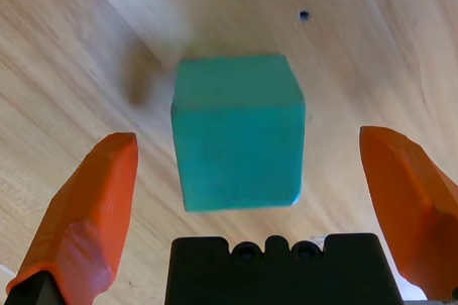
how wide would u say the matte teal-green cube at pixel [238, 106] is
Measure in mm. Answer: 40 millimetres.
